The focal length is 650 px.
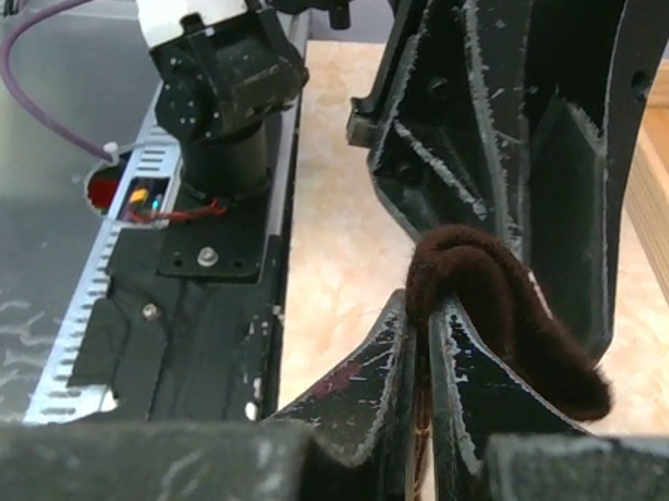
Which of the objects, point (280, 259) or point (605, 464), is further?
point (280, 259)

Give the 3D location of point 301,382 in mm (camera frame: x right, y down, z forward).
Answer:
(-18, 83, 424)

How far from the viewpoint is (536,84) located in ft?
0.57

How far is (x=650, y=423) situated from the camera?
39.5cm

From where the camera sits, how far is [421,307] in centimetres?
12.6

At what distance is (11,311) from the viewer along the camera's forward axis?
454mm

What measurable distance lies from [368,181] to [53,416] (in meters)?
0.28

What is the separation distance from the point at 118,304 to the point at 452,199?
32.6 cm

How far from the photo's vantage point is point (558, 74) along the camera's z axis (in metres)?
0.17

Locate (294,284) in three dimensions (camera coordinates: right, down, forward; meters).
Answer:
(-0.026, 0.024, 0.477)

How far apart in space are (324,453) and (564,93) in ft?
0.53

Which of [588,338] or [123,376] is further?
[123,376]

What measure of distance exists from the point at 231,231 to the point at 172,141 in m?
0.12

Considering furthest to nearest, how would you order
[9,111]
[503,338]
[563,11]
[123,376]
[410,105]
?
[9,111], [123,376], [410,105], [563,11], [503,338]

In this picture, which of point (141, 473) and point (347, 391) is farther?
point (347, 391)

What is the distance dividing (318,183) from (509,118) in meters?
0.40

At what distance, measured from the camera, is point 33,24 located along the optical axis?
664 millimetres

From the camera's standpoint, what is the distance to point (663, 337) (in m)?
0.44

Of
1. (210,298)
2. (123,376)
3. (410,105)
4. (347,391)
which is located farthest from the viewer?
(210,298)

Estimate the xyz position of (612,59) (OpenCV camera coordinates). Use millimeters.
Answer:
(77, -53, 166)

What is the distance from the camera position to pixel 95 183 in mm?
541

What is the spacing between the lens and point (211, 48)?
40.9 centimetres

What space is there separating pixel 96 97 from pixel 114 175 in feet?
0.35
